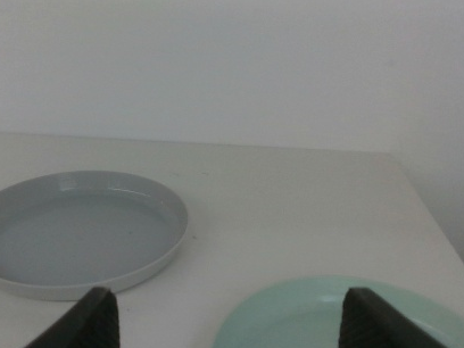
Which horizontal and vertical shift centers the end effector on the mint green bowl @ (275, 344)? 3.8 cm to the right, 14.6 cm down
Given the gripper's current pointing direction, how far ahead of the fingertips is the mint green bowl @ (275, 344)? 18.2 cm
